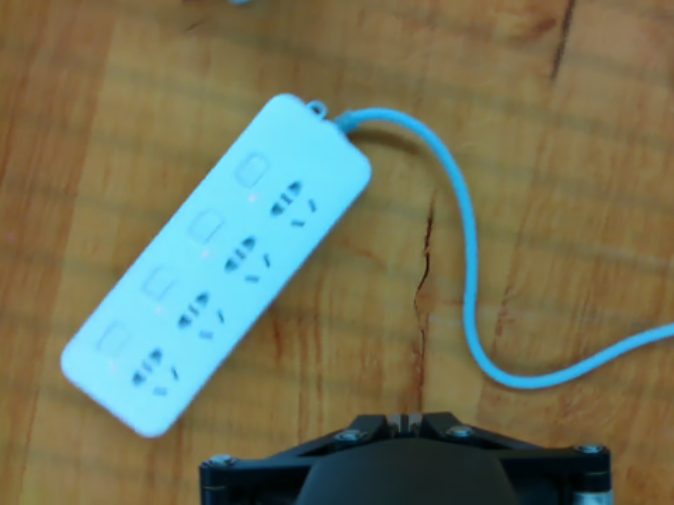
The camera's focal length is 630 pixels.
Query: Please, the length of the white power strip? (in centimeters) Number only.
Result: 21.2
Query: How wide is the white power strip from the gripper's point of view? (in centimeters) Number only.
Result: 7.5
Query: Please report the distance between the lens and the white power strip. (in centimeters) Number only.
Result: 37.3
